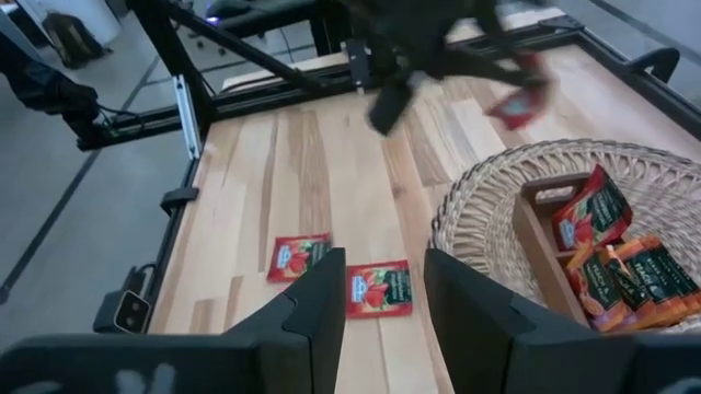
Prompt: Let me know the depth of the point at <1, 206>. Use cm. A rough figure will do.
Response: Approximately 219 cm

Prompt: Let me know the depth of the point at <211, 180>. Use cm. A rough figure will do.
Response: Approximately 59 cm

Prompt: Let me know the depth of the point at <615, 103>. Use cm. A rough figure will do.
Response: Approximately 54 cm

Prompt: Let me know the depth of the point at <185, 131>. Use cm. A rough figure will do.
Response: Approximately 64 cm

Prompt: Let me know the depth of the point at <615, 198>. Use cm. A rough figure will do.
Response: Approximately 32 cm

